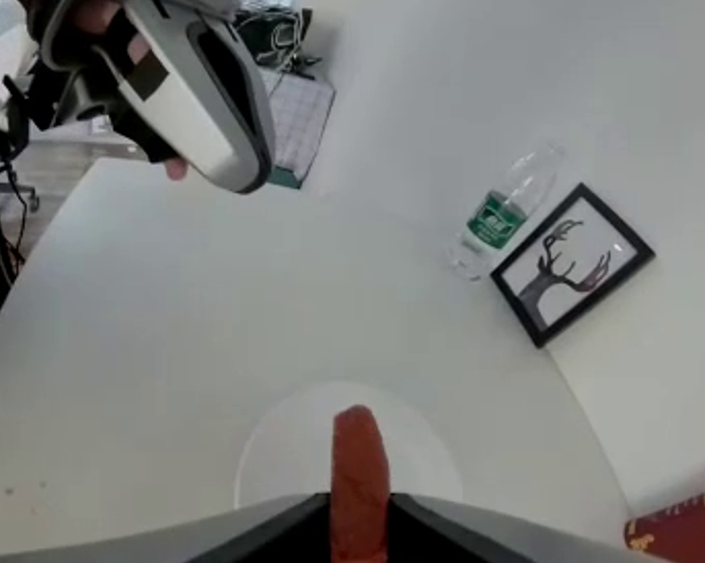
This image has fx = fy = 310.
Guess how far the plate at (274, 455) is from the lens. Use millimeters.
162

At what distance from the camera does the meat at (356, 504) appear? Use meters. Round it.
0.08

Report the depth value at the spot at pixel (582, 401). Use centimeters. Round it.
35

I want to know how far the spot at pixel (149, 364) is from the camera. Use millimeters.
183

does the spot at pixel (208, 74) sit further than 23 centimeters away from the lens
no

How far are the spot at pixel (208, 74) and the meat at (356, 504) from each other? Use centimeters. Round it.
18

